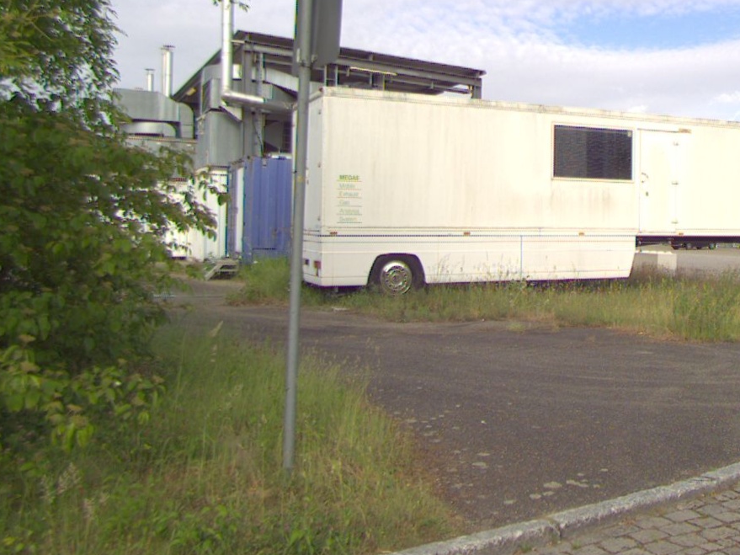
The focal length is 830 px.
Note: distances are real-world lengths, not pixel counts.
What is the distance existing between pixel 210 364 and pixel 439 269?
334 inches

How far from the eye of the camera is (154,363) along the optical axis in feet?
21.5

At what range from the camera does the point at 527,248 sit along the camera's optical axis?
15.7m

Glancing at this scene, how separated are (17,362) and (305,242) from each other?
977 centimetres

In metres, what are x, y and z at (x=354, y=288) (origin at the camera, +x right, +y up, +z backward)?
(-0.23, -0.18, -14.58)

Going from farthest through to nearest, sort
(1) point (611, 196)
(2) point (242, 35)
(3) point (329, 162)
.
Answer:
(2) point (242, 35)
(1) point (611, 196)
(3) point (329, 162)

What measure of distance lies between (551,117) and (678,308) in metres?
5.84

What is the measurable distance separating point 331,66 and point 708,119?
563 inches

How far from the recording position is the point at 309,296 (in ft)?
48.4

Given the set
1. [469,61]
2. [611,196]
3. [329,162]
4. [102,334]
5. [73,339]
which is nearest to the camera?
[73,339]

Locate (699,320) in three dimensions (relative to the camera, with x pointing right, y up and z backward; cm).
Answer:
(448, -59, -1081)

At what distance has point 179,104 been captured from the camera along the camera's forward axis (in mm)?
38777

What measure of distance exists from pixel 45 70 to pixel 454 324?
7299 mm

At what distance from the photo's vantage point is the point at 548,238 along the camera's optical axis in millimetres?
15784

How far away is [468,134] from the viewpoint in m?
15.2

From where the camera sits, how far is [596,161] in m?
18.7

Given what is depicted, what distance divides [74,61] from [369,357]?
412cm

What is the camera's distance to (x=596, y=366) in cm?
803

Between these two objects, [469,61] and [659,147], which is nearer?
[659,147]

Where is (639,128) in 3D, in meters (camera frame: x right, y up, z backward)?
(5.50, 2.94, -16.24)

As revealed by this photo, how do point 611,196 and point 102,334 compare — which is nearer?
point 102,334

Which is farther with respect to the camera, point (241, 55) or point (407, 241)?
point (241, 55)

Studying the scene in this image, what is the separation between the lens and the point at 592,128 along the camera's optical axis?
59.6 ft
